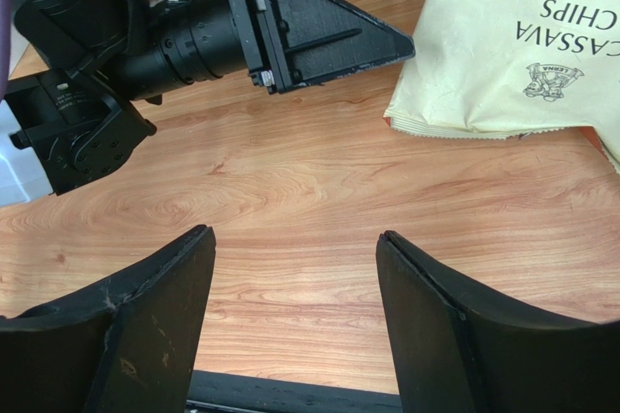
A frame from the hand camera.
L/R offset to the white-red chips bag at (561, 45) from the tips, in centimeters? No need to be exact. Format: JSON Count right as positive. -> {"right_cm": 17}
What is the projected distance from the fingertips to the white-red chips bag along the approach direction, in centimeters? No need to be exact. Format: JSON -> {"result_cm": 15}
